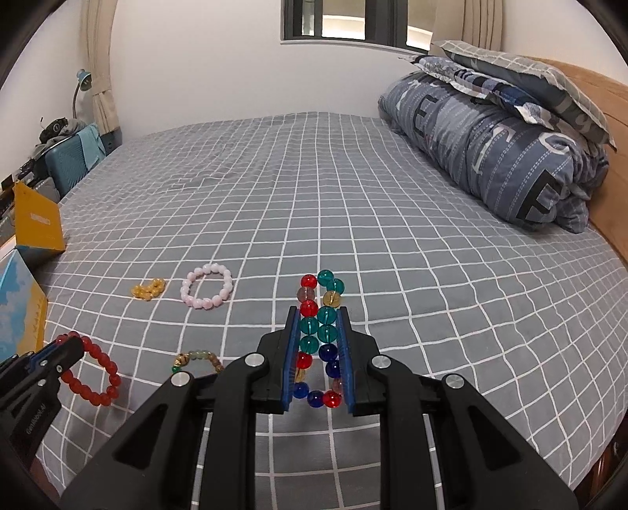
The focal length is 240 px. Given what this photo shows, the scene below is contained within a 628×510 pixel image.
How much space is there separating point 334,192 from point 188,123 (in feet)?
3.188

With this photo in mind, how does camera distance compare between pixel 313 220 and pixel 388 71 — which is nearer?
pixel 313 220

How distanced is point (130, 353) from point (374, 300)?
28.2cm

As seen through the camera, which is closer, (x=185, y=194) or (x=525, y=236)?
(x=525, y=236)

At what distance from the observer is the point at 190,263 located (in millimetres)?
301

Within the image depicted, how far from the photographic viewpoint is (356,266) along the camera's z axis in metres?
0.304

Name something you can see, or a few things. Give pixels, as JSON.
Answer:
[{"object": "multicoloured bead bracelet", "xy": [319, 334]}]

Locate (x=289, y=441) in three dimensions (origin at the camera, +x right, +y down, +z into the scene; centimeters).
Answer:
(-2.5, 14.6, 14.8)

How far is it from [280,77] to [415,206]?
35.20 inches

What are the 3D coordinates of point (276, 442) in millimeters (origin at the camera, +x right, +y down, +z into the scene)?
(-35, 147, 146)

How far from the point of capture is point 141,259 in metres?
0.306

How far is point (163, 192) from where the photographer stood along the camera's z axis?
0.517 m

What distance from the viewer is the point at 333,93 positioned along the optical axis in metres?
0.928

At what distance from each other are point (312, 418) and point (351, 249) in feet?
0.741

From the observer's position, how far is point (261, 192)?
0.497m

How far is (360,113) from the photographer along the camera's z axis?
0.996 metres

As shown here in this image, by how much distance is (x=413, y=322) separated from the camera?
23.8 centimetres

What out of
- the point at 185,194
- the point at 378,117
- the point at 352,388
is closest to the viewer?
the point at 352,388
